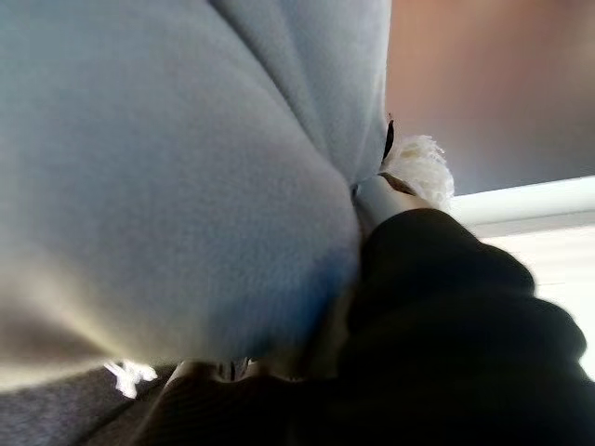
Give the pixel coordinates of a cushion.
(168, 158)

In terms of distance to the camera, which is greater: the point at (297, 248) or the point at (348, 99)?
The point at (348, 99)

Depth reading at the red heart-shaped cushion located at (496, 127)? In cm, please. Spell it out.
No red heart-shaped cushion in this image

